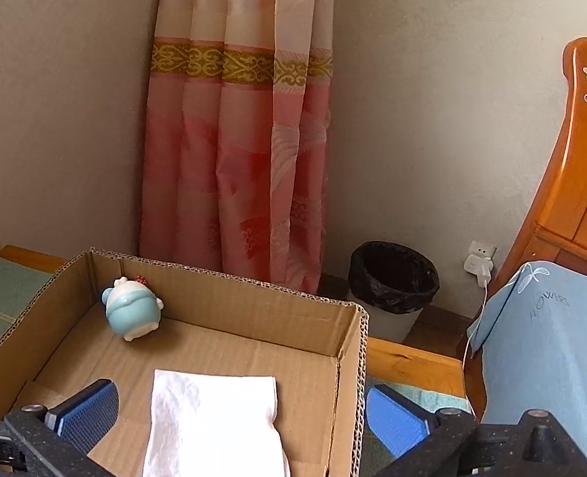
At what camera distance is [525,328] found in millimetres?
811

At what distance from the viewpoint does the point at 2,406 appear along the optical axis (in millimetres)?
220

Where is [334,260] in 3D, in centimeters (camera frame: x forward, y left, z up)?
(125.0, -12.7, -6.8)

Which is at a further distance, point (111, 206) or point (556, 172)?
point (556, 172)

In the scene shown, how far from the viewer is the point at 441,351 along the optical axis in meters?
1.18

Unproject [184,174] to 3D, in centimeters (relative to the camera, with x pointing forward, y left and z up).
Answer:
(74.1, 20.4, 12.6)

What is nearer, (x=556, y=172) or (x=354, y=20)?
(x=556, y=172)

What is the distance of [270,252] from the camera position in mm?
827

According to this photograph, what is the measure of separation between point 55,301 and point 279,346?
201 millimetres

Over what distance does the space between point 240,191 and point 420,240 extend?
2.116 feet

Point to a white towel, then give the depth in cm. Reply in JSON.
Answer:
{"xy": [214, 430], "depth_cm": 25.4}

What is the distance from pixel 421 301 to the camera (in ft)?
3.33

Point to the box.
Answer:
(343, 354)

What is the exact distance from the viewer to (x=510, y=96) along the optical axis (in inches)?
36.19

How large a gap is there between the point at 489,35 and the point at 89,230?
103.6cm

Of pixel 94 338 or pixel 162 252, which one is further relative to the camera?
pixel 162 252

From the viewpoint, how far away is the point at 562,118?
2.940 ft

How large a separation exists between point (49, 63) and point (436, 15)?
88.6 cm

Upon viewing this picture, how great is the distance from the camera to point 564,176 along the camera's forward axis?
0.82 metres
